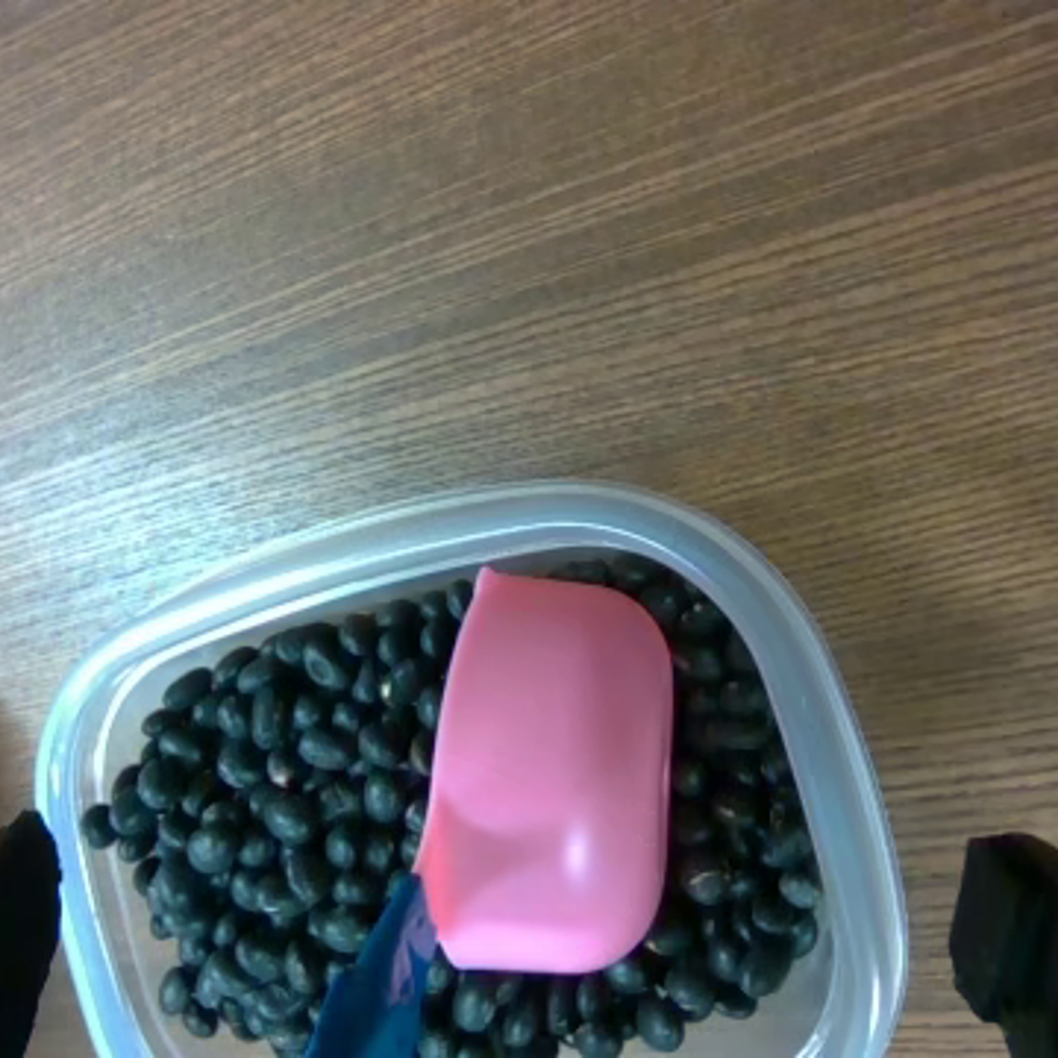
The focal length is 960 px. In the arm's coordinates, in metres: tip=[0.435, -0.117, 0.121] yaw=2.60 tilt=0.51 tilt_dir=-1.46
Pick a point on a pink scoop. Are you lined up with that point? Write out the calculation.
Pink scoop: at (542, 856)
Going straight down, the gripper lands at: (664, 710)
Gap right in the image ≈ -0.016 m
Gap up in the image ≈ -0.021 m
Image right, in the arm's axes = (cos(yaw), sin(yaw)) = (cos(2.60), sin(2.60)) = (-0.857, 0.516)
Image up, in the arm's axes = (-sin(yaw), cos(yaw)) = (-0.516, -0.857)
Move = gap right · image right + gap up · image up = -0.016 · (-0.857, 0.516) + (-0.021) · (-0.516, -0.857) = (0.025, 0.010) m
Goal = tip + move = (0.435, -0.117) + (0.025, 0.010) = (0.460, -0.107) m
Length of the move = √(0.025² + 0.010²) = 0.027 m
Lined up (within 0.02 m)? 0.027 ≥ 0.02, so no
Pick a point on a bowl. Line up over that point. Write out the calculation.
Bowl: at (392, 553)
Going straight down, the gripper lands at: (664, 710)
Gap right in the image ≈ -0.048 m
Gap up in the image ≈ 0.027 m
Image right, in the arm's axes = (cos(yaw), sin(yaw)) = (cos(2.60), sin(2.60)) = (-0.857, 0.516)
Image up, in the arm's axes = (-sin(yaw), cos(yaw)) = (-0.516, -0.857)
Move = gap right · image right + gap up · image up = -0.048 · (-0.857, 0.516) + 0.027 · (-0.516, -0.857) = (0.027, -0.048) m
Goal = tip + move = (0.435, -0.117) + (0.027, -0.048) = (0.462, -0.165) m
Length of the move = √(0.027² + (-0.048)²) = 0.055 m
Lined up already (within 0.02 m)? 0.055 ≥ 0.02, so no
